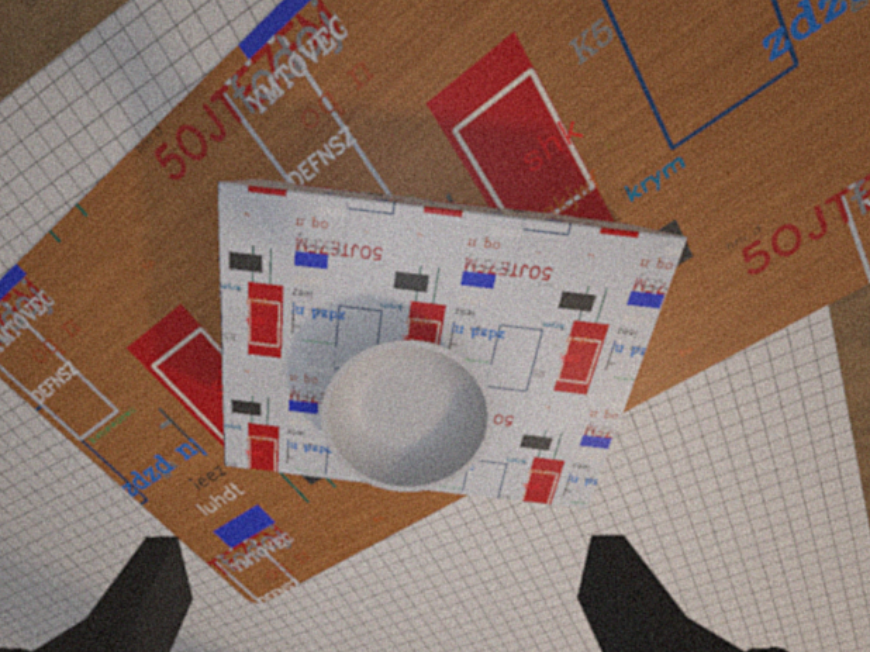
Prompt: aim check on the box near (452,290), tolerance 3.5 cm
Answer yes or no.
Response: no

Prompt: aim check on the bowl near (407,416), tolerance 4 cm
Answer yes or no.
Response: yes

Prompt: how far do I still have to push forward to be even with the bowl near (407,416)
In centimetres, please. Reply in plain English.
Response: The bowl near (407,416) lies ahead of the gripper tips, along the gripper axis, by 10.2 cm.

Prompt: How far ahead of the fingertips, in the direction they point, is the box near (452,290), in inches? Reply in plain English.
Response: Ignoring sideways offset, the box near (452,290) is ahead of the fingertips along the gripper's pointing direction by 4.2 in.

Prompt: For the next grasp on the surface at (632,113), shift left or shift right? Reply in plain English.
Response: Relative to the end effector, the surface at (632,113) falls on the right.

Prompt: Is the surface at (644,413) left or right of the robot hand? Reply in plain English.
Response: In this image, the surface at (644,413) sits on the gripper's right.

